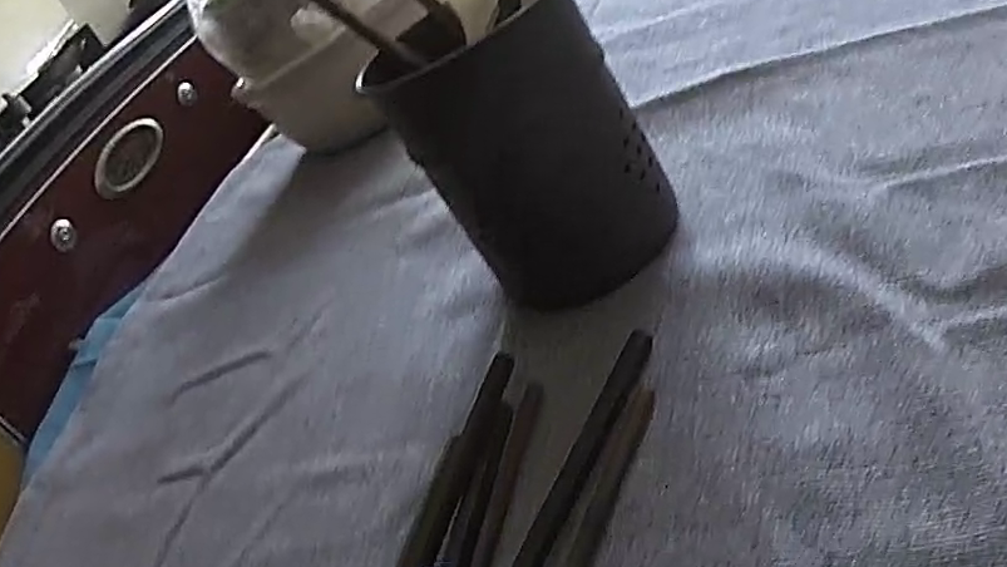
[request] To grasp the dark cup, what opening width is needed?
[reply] 6.8 cm
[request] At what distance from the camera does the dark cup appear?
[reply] 22.3 cm
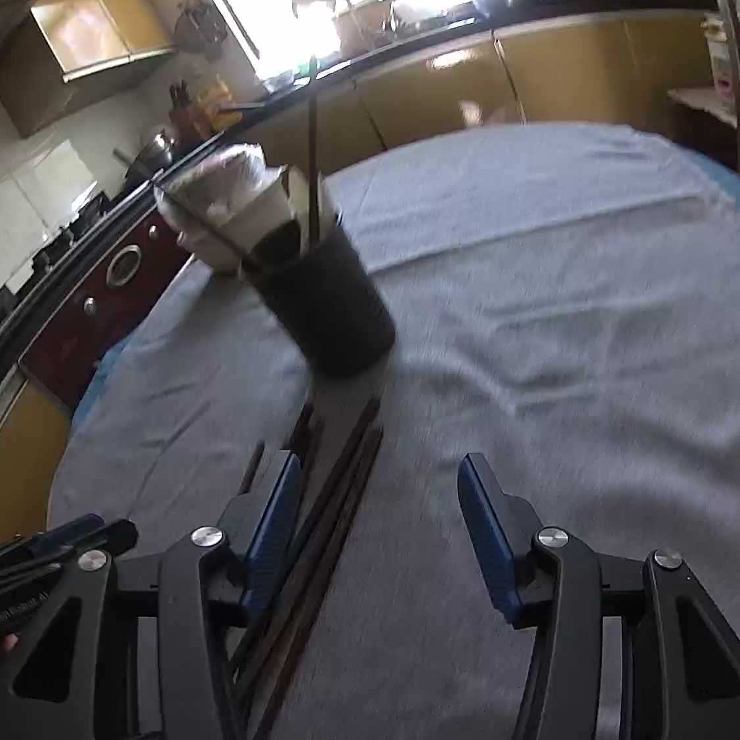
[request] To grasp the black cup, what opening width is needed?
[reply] 6.7 cm
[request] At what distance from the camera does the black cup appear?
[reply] 24.9 cm
